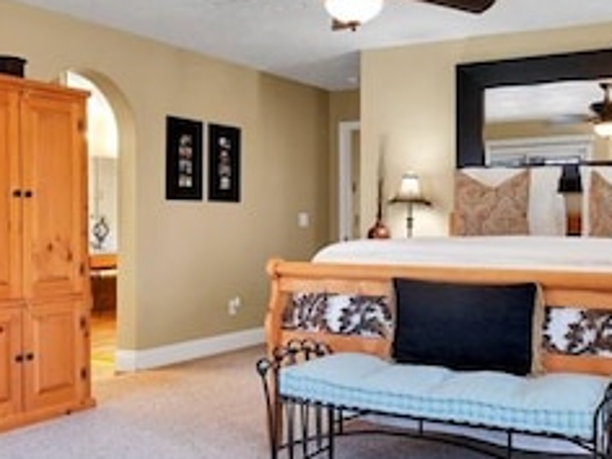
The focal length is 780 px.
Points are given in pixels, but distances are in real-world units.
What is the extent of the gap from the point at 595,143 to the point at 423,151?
1.38 m

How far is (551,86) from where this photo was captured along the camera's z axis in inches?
219

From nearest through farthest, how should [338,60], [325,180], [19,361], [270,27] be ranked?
1. [19,361]
2. [270,27]
3. [338,60]
4. [325,180]

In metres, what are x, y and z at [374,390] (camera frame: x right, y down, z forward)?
(0.27, 0.60, 2.92)

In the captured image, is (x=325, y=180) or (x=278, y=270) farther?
(x=325, y=180)

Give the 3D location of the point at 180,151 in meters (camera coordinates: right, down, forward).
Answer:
(-0.99, -0.63, 6.29)

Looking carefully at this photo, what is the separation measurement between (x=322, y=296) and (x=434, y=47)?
3.11 meters

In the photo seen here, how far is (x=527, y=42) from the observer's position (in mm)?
5701

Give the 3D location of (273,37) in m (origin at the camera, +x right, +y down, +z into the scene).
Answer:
(-0.23, -1.45, 5.86)

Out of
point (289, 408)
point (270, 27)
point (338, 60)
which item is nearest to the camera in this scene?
point (289, 408)

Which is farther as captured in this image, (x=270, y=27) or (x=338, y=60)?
(x=338, y=60)

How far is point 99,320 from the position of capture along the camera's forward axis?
8.56 meters

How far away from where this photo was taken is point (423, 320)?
3.27 m

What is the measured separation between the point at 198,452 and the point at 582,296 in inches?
77.8

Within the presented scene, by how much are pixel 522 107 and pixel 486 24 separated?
0.67 metres

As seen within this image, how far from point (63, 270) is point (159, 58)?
6.85ft

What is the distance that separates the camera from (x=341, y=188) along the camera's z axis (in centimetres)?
797

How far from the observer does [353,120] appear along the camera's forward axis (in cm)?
802

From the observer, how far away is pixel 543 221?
5097mm

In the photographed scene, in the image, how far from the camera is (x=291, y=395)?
315 centimetres

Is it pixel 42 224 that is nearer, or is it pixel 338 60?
pixel 42 224

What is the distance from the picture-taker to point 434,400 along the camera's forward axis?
9.12ft

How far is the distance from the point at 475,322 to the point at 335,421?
101cm
